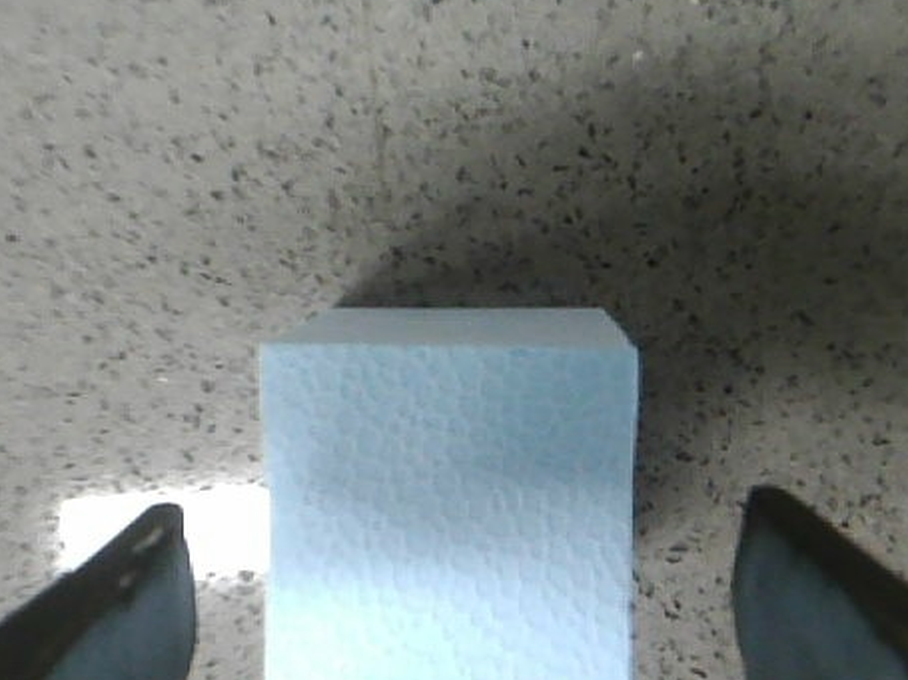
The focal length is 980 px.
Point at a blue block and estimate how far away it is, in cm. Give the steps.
Pixel: (452, 445)
Opposite edges: (272, 518), (631, 518)
Span in the image = 631 - 272 = 359 px
Real span: about 5.7 cm
Distance from the camera = focal length * real span / span in the image = 980 * 5.7 / 359 = 15.6 cm
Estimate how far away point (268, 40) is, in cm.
21.2
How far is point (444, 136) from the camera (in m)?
0.212
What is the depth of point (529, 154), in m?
0.211
